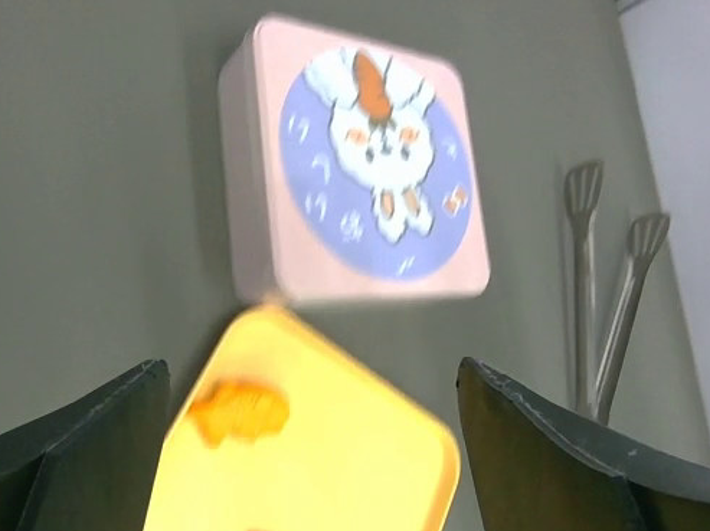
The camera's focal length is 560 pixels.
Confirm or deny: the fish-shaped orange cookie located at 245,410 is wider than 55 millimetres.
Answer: no
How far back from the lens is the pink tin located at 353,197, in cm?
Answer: 36.1 centimetres
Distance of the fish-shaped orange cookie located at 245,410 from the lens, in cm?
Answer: 34.9 centimetres
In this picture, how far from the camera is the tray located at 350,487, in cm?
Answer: 39.5 centimetres
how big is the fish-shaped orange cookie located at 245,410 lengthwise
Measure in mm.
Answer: 62 millimetres
